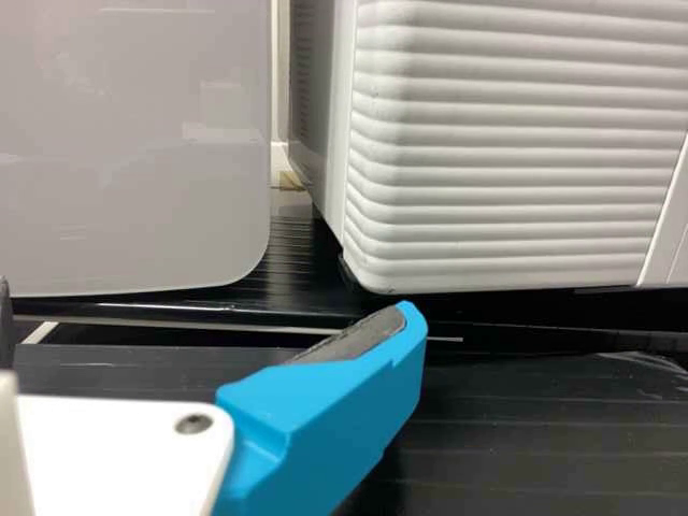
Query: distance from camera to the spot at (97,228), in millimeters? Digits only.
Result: 261
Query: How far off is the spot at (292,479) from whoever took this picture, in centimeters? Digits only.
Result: 8.3
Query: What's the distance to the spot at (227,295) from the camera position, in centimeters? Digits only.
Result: 30.2
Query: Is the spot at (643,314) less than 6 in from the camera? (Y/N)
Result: N
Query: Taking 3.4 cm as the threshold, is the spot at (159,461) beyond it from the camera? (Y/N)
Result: Y
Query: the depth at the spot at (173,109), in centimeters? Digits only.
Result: 24.1
